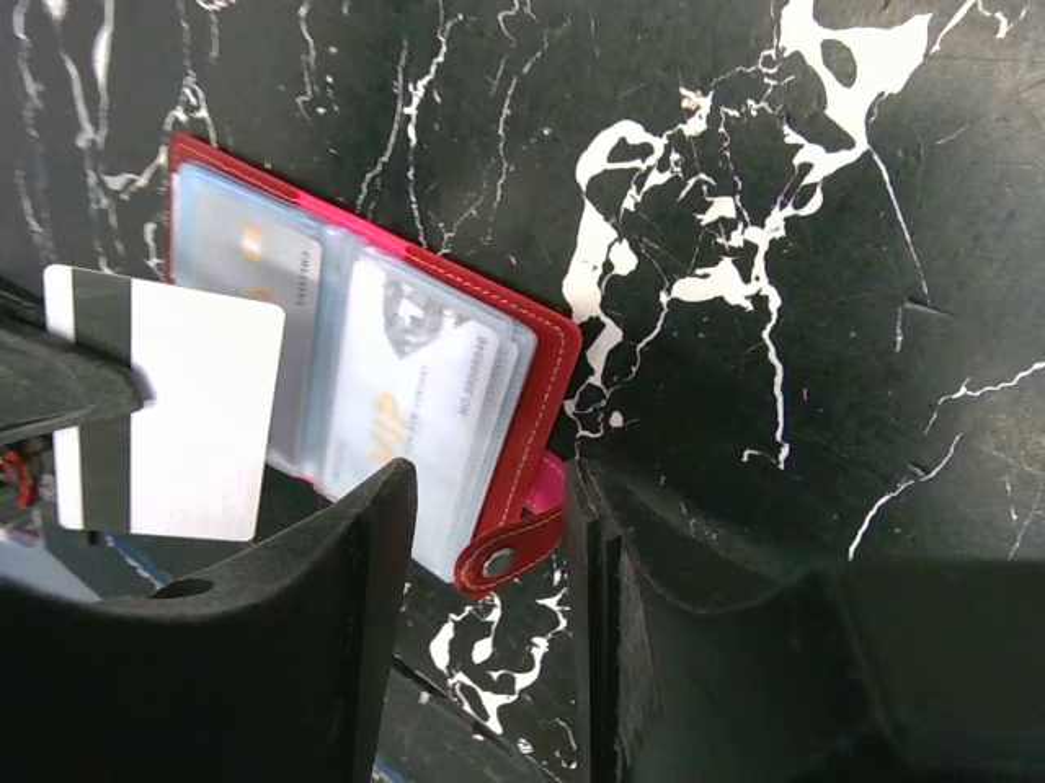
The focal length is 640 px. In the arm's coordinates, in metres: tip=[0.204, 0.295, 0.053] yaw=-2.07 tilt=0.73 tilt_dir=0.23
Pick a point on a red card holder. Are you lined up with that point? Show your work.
Red card holder: pixel (513, 542)
Where the gripper would land if it went straight down: (555, 420)
Error right in the picture ≈ 0.004 m
Error up in the picture ≈ -0.022 m
Picture right, in the arm's axes = (cos(yaw), sin(yaw)) = (cos(-2.07), sin(-2.07)) = (-0.479, -0.878)
Picture up, in the arm's axes = (-sin(yaw), cos(yaw)) = (0.878, -0.479)
Move = error right × picture right + error up × picture up = 0.004 × (-0.479, -0.878) + (-0.022) × (0.878, -0.479) = (-0.021, 0.007) m
Target = tip + move = (0.204, 0.295) + (-0.021, 0.007) = (0.183, 0.302) m
Length of the move = √((-0.021)² + 0.007²) = 0.022 m
Lined up (within 0.02 m)? 0.022 ≥ 0.02, so no
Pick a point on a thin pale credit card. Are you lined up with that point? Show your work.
Thin pale credit card: pixel (172, 468)
Where the gripper would land if it went straight down: (555, 420)
Error right in the picture ≈ -0.094 m
Error up in the picture ≈ -0.016 m
Picture right, in the arm's axes = (cos(yaw), sin(yaw)) = (cos(-2.07), sin(-2.07)) = (-0.479, -0.878)
Picture up, in the arm's axes = (-sin(yaw), cos(yaw)) = (0.878, -0.479)
Move = error right × picture right + error up × picture up = -0.094 × (-0.479, -0.878) + (-0.016) × (0.878, -0.479) = (0.031, 0.090) m
Target = tip + move = (0.204, 0.295) + (0.031, 0.090) = (0.235, 0.385) m
Length of the move = √(0.031² + 0.090²) = 0.095 m
Lined up (within 0.02 m)? 0.095 ≥ 0.02, so no
